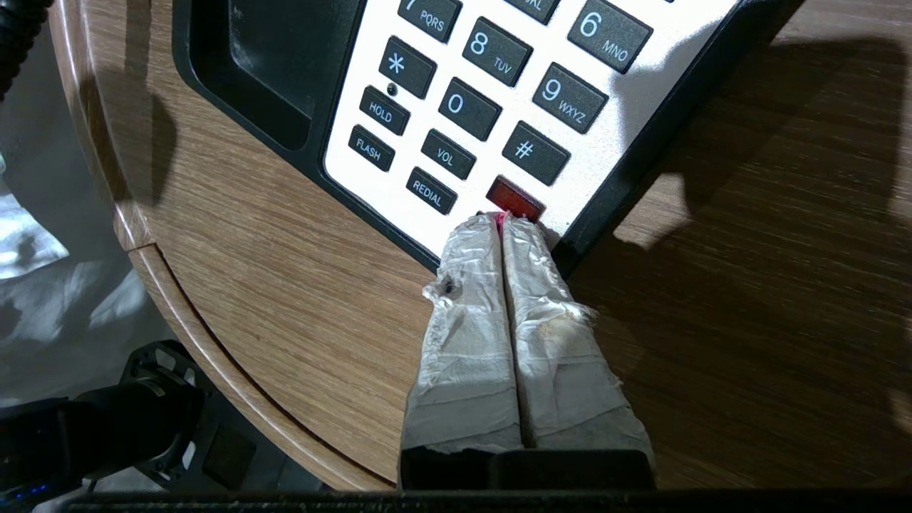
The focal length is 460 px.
est. length of the keys:
0.014m
the red button → the keys length:
0.025m
depth to the red button:
0.116m
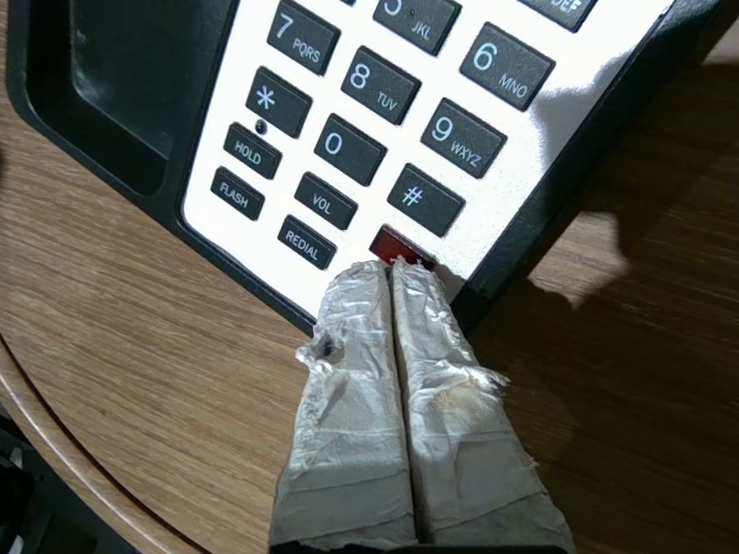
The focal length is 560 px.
the red button → the keys length:
0.022m
depth to the keys:
0.114m
